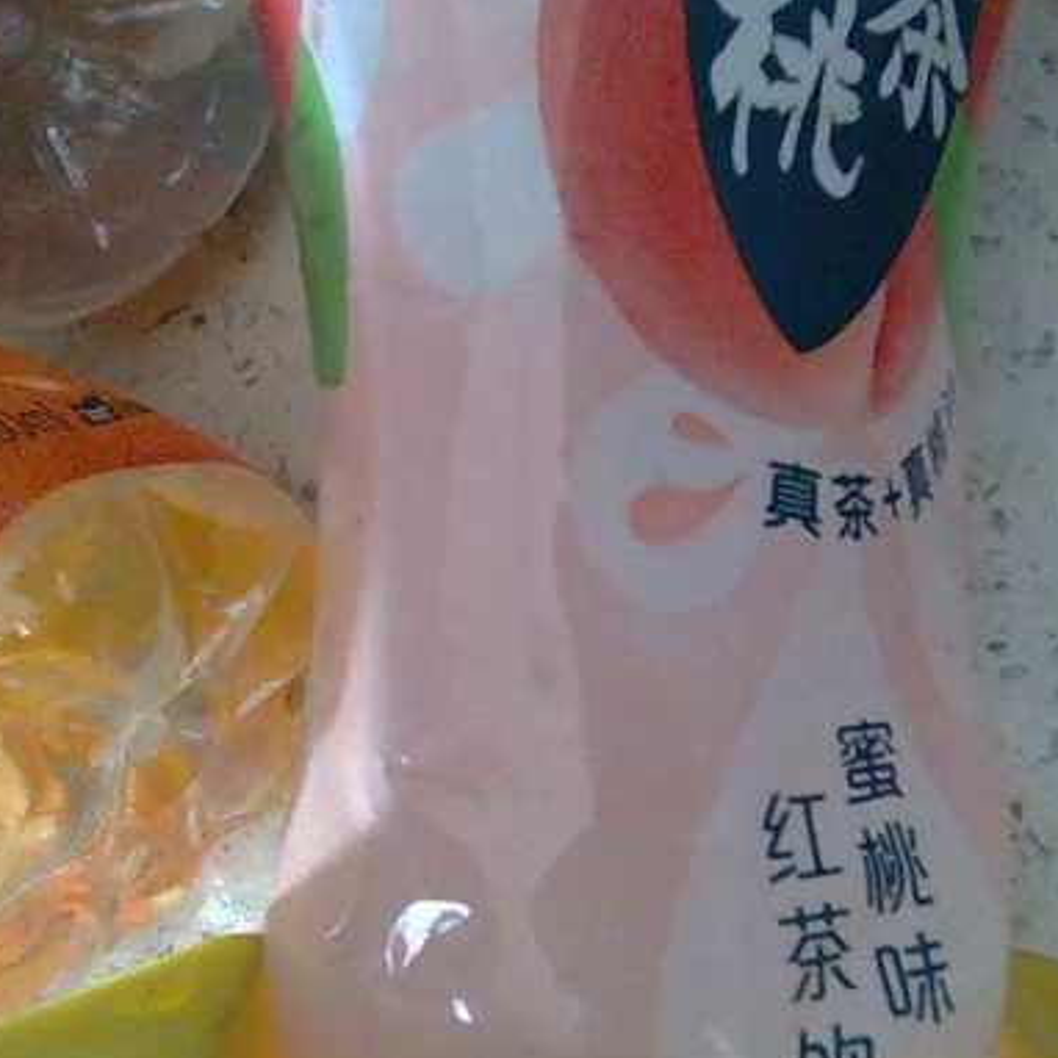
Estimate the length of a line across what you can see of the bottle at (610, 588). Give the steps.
Real size ≈ 5.1 cm
Opposite edges: (325, 586), (959, 592)
Size in pixels = √((959 - 325)² + (592 - 586)²) = 634 px
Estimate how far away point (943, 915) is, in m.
0.077
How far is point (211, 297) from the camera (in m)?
0.142
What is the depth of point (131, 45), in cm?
10.9
